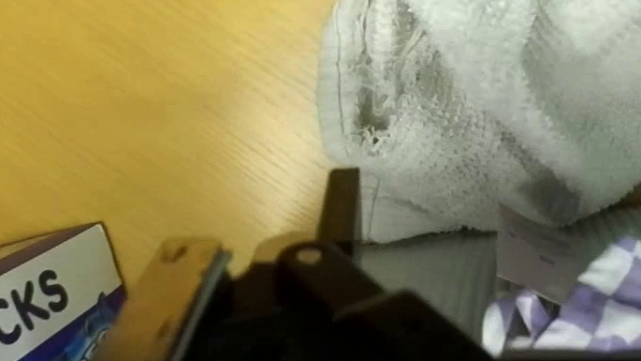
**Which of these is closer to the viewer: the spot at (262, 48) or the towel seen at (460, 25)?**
The towel seen at (460, 25) is closest.

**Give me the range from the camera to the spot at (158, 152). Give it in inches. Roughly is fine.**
The spot at (158, 152) sits about 16 in away.

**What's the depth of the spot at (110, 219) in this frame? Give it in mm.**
Approximately 438 mm.

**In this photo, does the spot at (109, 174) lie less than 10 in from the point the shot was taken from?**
No.

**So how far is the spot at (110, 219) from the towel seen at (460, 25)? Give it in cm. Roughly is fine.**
It comes to 27 cm.

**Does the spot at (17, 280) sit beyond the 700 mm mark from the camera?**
No.

